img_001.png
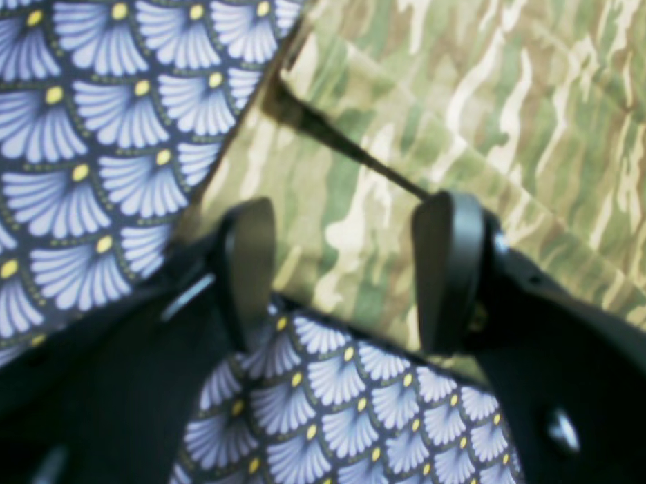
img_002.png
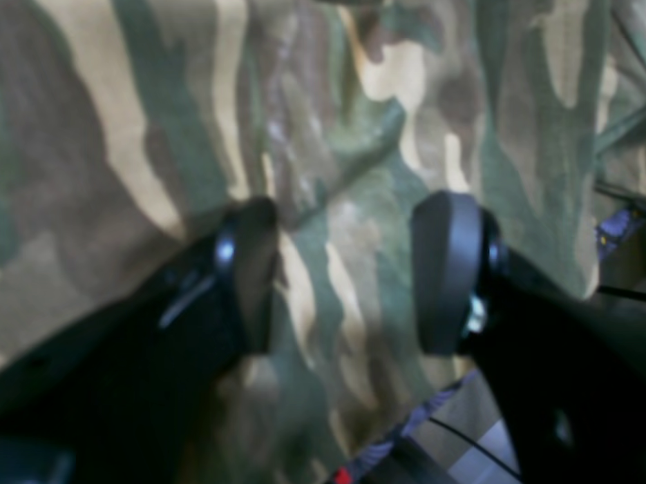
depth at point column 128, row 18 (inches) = 4
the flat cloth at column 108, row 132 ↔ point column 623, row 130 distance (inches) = 9
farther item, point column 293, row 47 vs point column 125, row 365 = point column 293, row 47
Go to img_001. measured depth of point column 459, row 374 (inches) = 8
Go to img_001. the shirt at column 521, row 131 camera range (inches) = 9
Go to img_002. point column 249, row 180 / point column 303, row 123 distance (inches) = 1
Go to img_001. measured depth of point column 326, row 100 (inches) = 6
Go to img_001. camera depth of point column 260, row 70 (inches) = 7
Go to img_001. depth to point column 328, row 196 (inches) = 7
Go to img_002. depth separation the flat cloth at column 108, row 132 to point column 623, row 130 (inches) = 4
